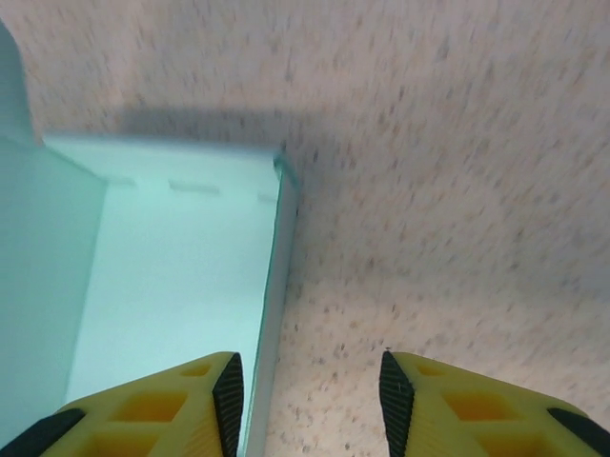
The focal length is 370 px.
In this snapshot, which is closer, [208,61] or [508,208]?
[508,208]

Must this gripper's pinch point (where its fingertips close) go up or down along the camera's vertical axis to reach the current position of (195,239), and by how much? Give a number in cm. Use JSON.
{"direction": "up", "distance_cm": 3.1}

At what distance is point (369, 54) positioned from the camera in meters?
0.18

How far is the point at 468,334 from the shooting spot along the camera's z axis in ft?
0.52

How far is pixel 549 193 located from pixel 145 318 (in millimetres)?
193

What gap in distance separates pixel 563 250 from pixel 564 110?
6.3 centimetres

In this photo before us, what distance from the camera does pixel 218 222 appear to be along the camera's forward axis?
18.0cm

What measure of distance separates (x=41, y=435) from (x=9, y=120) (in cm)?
12.9

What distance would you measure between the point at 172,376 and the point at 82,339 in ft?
0.45

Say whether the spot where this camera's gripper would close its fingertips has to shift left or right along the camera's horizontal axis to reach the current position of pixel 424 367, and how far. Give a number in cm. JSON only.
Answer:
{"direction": "right", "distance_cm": 2.4}

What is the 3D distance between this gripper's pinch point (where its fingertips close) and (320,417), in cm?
8.4

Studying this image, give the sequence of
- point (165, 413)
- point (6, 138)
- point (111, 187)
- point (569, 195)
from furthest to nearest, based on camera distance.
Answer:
point (111, 187), point (569, 195), point (6, 138), point (165, 413)

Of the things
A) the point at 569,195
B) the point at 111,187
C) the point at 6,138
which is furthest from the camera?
the point at 111,187

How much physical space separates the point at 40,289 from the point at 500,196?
0.670 feet

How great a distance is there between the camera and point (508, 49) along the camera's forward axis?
171mm

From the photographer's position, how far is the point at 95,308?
0.600 feet

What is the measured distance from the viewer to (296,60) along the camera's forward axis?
0.604 feet

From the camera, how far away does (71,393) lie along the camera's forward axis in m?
0.18

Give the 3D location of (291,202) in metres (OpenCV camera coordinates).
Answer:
(-0.006, -0.013, 0.160)

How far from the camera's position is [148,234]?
184 mm

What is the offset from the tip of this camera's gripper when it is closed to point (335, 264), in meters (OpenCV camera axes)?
(0.012, -0.020, 0.077)

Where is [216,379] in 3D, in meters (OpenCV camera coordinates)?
(-0.018, 0.029, 0.074)

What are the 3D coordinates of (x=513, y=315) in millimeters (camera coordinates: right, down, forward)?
(88, 35, 157)

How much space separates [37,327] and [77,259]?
3.4 centimetres

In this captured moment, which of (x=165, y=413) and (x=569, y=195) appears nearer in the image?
(x=165, y=413)

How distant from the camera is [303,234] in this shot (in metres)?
0.17

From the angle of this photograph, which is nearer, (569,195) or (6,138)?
(6,138)
